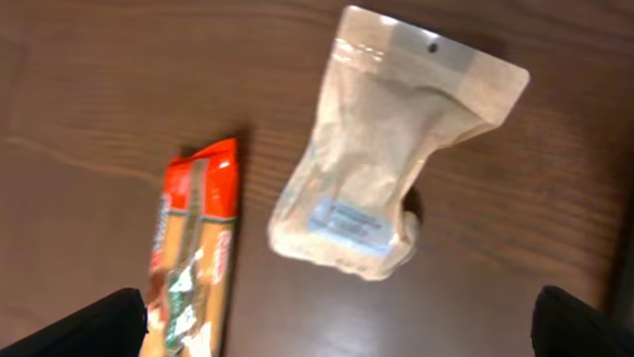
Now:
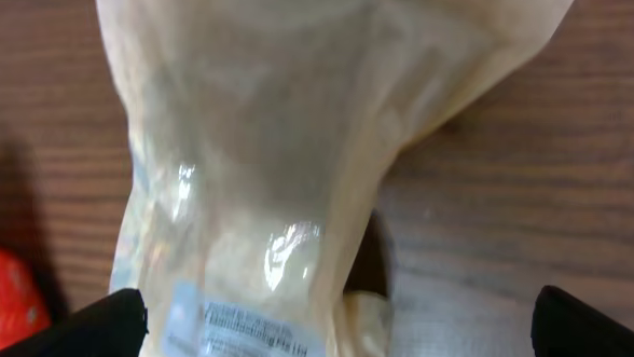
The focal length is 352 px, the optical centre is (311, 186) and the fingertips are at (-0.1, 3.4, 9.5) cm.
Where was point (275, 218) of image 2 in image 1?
[378, 172]
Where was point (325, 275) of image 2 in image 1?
[395, 197]
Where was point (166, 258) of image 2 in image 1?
[317, 186]
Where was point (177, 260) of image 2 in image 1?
[323, 187]
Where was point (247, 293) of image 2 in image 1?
[357, 202]
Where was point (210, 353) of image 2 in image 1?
[333, 225]
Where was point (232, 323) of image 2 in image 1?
[347, 213]
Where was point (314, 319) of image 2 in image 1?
[387, 215]
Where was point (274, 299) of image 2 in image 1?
[369, 205]
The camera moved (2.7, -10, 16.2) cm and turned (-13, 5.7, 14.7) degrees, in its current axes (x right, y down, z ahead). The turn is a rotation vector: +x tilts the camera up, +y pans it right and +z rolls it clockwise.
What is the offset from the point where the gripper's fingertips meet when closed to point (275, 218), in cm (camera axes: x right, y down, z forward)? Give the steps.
Match in image 1: (378, 172)
Lens distortion: small
With the camera's turn undone = (378, 172) rotated by (13, -5.7, -14.7) degrees = (328, 79)
Disparity in y = 79 - 218 = -139 px
Pixels from centre = 79 - 186 = -107 px
Depth = (focal length * move down - pixels from centre * move ahead) / disparity = (352 * (-10) - (-107) * 16.2) / (-139) = (-3520 - (-1733.4)) / (-139) = -1786.6 / (-139) = 12.9 cm
Right of the camera = (x - centre x) * depth / focal length = (275 - 311) * 12.9 / 352 = -1.3 cm
Down from the camera = (y - centre y) * depth / focal length = (218 - 186) * 12.9 / 352 = 1.2 cm
Offset = (right, down, depth) - fingertips = (-1.3, 1.2, 12.9) - (-0.1, 3.4, 9.5) = (-1.2, -2.2, 3.4) cm
If I closed now, would that point be between the fingertips? no
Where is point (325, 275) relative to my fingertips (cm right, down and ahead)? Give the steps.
Match in image 1: (395, 197)
Lens distortion: small
With the camera's turn undone = (395, 197) rotated by (13, -5.7, -14.7) degrees = (350, 100)
Disparity in y = 100 - 275 = -175 px
Pixels from centre = 100 - 186 = -86 px
Depth = (focal length * move down - pixels from centre * move ahead) / disparity = (352 * (-10) - (-86) * 16.2) / (-175) = (-3520 - (-1393.2)) / (-175) = -2126.8 / (-175) = 12.2 cm
Right of the camera = (x - centre x) * depth / focal length = (325 - 311) * 12.2 / 352 = 0.5 cm
Down from the camera = (y - centre y) * depth / focal length = (275 - 186) * 12.2 / 352 = 3.1 cm
Offset = (right, down, depth) - fingertips = (0.5, 3.1, 12.2) - (-0.1, 3.4, 9.5) = (0.6, -0.3, 2.7) cm
If I closed now, would that point be between the fingertips? no
